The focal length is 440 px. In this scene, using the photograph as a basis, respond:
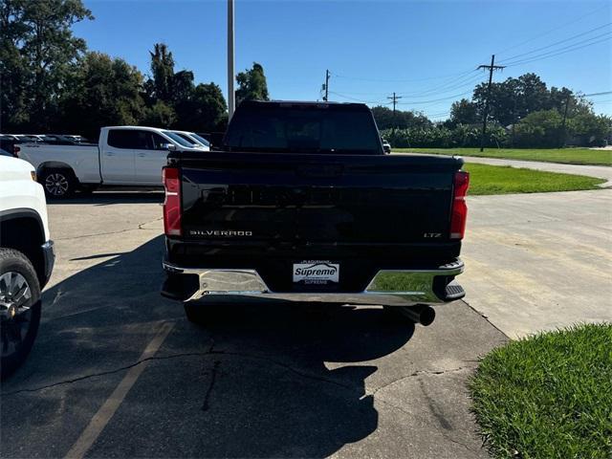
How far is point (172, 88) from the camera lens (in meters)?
51.0

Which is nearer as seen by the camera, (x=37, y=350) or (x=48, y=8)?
(x=37, y=350)

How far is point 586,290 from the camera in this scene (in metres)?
5.57

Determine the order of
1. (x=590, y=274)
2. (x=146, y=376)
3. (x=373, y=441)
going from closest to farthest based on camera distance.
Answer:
(x=373, y=441) < (x=146, y=376) < (x=590, y=274)

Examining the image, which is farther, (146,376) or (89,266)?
(89,266)

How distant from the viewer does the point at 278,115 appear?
4.84 metres

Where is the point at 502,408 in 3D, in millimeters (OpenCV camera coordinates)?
(1306, 1191, 2955)

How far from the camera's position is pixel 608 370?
11.3 feet

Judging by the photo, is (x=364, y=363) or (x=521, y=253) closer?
(x=364, y=363)

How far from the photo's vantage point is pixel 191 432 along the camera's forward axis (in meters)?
2.71

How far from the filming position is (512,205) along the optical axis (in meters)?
12.5

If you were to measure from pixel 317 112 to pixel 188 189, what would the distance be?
2338 millimetres

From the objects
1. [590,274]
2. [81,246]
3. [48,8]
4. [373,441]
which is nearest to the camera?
[373,441]

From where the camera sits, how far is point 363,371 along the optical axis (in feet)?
11.6

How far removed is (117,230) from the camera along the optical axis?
855 cm

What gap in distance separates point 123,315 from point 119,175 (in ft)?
30.2

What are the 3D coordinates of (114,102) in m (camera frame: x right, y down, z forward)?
(-17.46, -11.54, 40.50)

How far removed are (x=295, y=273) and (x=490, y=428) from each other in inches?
62.3

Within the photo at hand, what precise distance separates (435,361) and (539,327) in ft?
4.78

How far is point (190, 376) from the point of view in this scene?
11.1 feet

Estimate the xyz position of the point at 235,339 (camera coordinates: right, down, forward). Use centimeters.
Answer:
(-64, 100, 402)

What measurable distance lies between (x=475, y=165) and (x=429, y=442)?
29423 mm

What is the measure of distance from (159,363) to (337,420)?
5.06 ft
